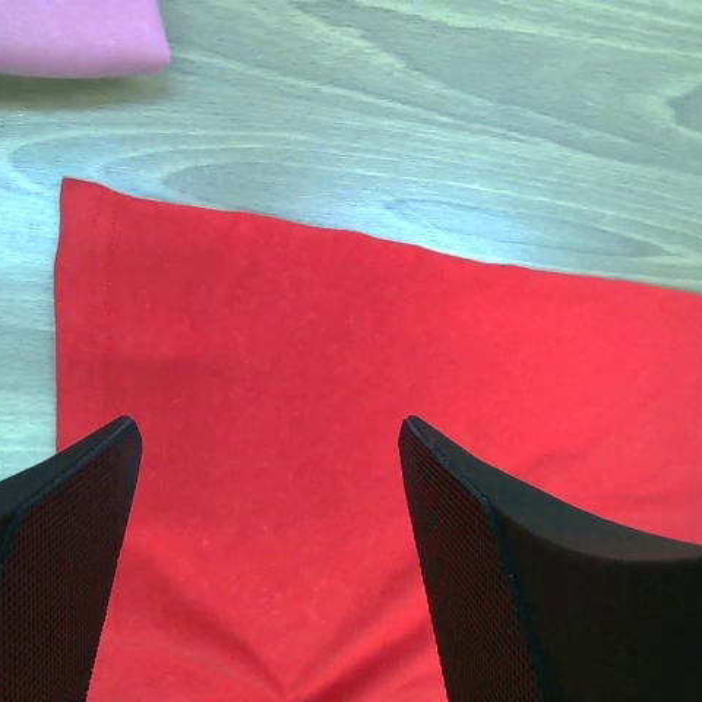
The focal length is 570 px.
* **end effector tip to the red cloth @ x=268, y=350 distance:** 10cm
